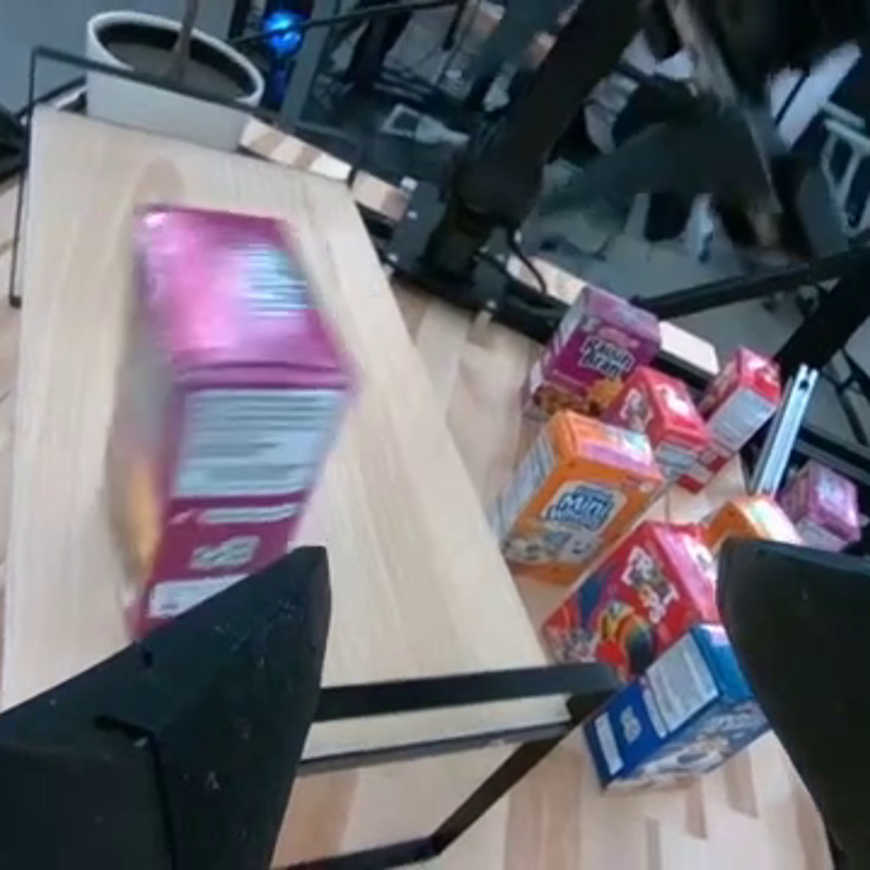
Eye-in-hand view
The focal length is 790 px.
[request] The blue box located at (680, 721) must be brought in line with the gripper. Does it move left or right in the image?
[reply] left
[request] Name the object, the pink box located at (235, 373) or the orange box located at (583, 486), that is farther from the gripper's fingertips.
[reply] the orange box
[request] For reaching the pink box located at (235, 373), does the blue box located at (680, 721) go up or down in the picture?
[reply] up
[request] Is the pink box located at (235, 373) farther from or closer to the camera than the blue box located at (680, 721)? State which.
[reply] closer
